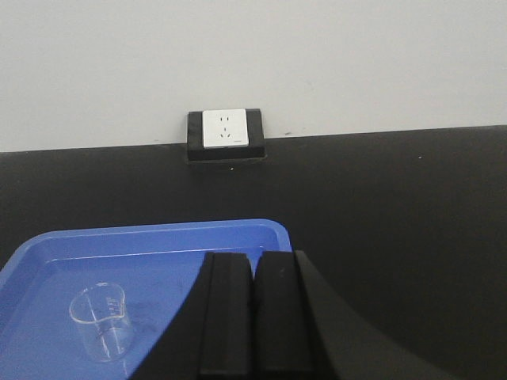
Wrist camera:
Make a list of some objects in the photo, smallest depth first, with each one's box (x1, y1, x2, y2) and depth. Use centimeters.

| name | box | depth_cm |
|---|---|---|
| clear plastic cup | [69, 283, 134, 362] | 38.5 |
| blue tray | [0, 219, 292, 380] | 49.7 |
| white power socket | [202, 108, 249, 149] | 77.0 |

